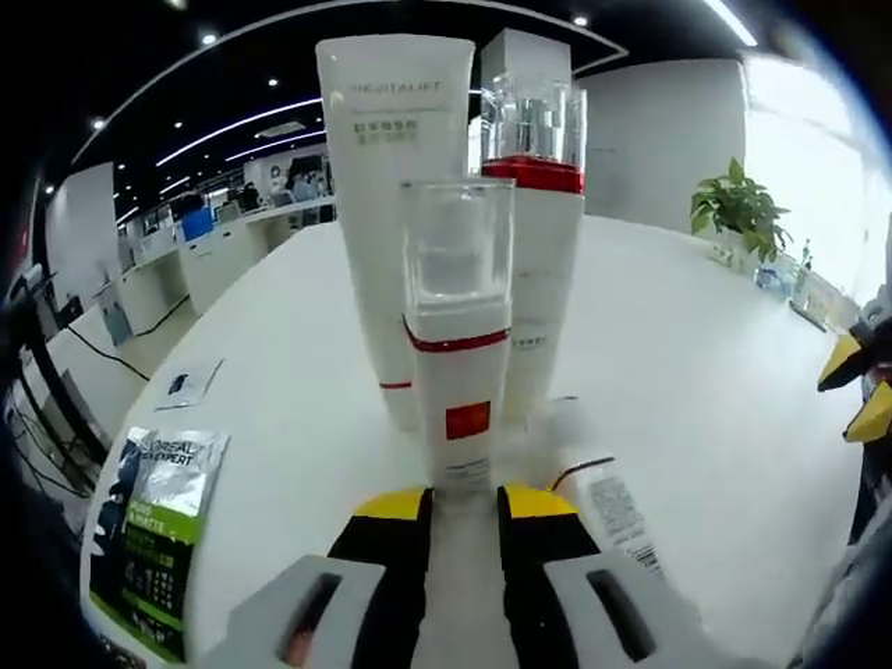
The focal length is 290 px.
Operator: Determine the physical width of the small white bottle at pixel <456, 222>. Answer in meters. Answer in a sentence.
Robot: From the image, the width of the small white bottle at pixel <456, 222> is estimated at 0.026 m.
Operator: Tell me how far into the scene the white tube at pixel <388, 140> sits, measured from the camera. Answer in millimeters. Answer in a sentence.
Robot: The distance from the camera to the white tube at pixel <388, 140> is 79 mm.
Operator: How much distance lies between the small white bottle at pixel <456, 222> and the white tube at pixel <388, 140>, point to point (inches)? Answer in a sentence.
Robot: A string stretched from the small white bottle at pixel <456, 222> to the white tube at pixel <388, 140> would measure 2.1 in.
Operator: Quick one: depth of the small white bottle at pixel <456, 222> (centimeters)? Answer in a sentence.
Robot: The small white bottle at pixel <456, 222> has a depth from the camera of 6.1 cm.
